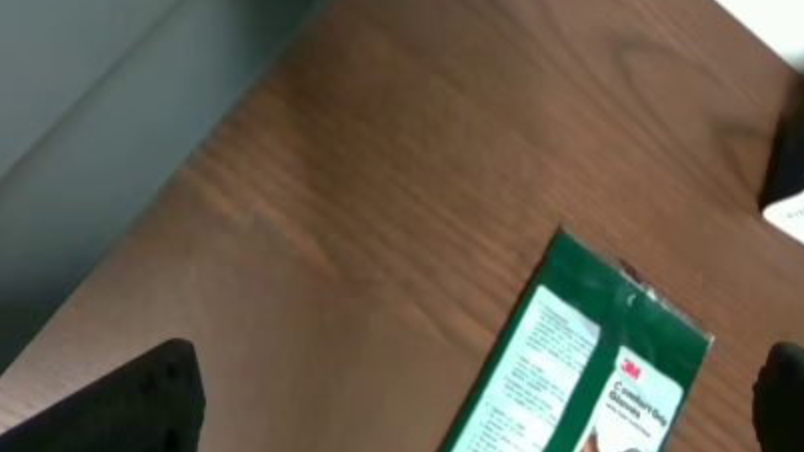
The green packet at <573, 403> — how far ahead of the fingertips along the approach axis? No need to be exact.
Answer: About 22 cm, forward only.
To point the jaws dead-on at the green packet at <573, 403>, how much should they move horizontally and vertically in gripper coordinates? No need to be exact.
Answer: The gripper should go 6 cm to the right and 25 cm down.
